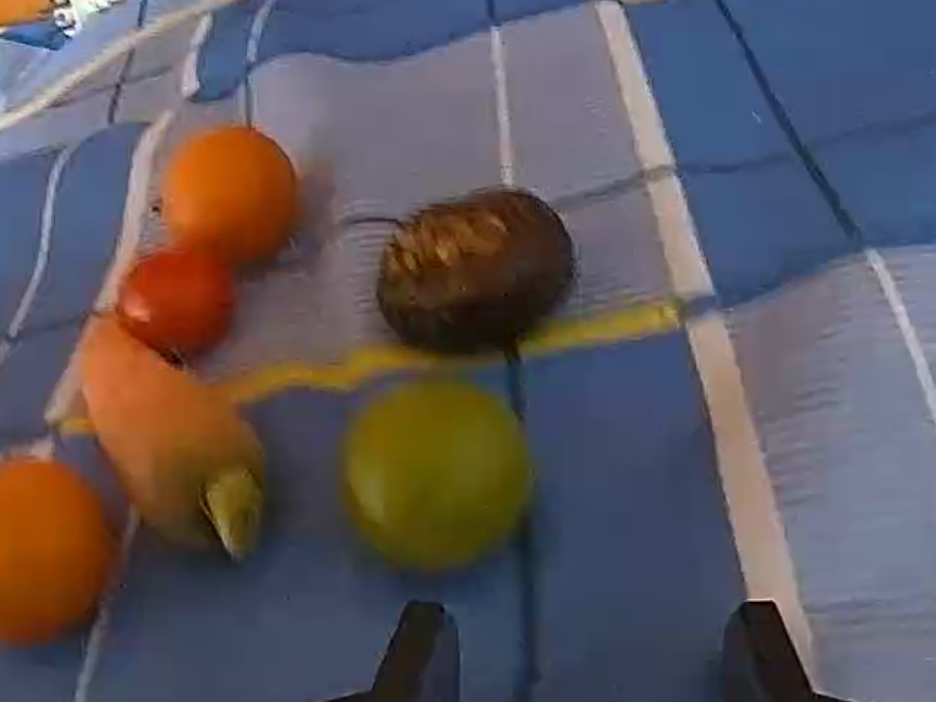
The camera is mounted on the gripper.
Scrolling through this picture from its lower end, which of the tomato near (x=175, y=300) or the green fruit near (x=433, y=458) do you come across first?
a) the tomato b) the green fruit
b) the green fruit
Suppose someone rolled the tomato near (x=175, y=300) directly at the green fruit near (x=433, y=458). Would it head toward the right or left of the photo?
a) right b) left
a) right
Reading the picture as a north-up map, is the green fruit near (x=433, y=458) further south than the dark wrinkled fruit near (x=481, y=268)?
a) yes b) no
a) yes
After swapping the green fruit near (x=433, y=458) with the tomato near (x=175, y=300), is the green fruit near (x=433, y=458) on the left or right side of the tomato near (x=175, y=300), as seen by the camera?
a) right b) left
b) left
